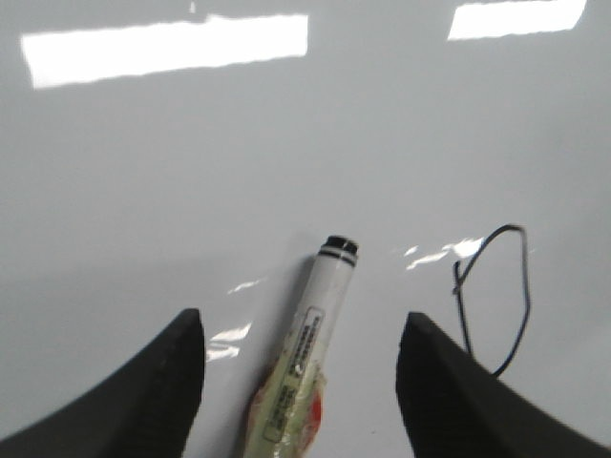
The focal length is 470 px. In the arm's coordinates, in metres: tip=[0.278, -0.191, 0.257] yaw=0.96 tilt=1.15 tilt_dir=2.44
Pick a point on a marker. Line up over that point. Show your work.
Marker: pixel (311, 348)
Going straight down, the gripper lands at: (258, 433)
Error right in the picture ≈ 0.014 m
Error up in the picture ≈ 0.025 m
Picture right, in the arm's axes = (cos(yaw), sin(yaw)) = (cos(0.96), sin(0.96)) = (0.574, 0.819)
Picture up, in the arm's axes = (-sin(yaw), cos(yaw)) = (-0.819, 0.574)
Move = error right * picture right + error up * picture up = 0.014 * (0.574, 0.819) + 0.025 * (-0.819, 0.574) = (-0.012, 0.026) m
Target = tip + move = (0.278, -0.191) + (-0.012, 0.026) = (0.266, -0.165) m
Length of the move = sqrt((-0.012)^2 + 0.026^2) = 0.029 m
Lined up before moving (within 0.02 m)? 0.029 >= 0.02, so no
